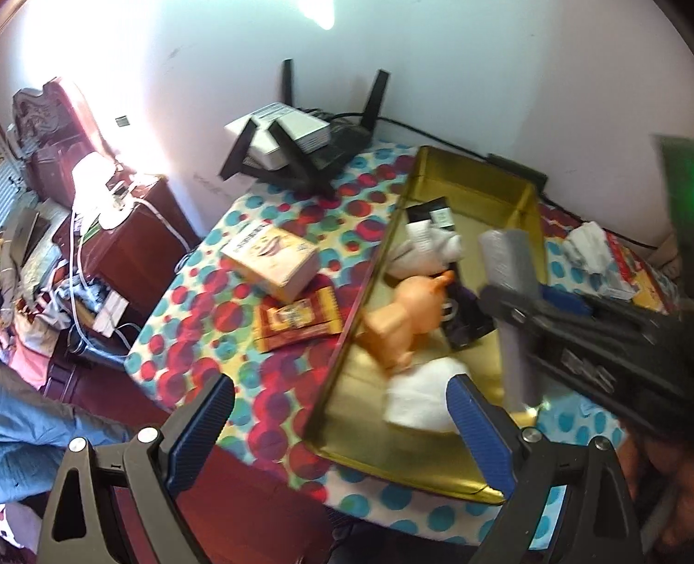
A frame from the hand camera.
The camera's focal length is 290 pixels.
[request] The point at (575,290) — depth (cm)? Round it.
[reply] 27 centimetres
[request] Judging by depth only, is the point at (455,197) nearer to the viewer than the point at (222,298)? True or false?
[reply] False
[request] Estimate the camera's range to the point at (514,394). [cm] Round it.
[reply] 15 centimetres
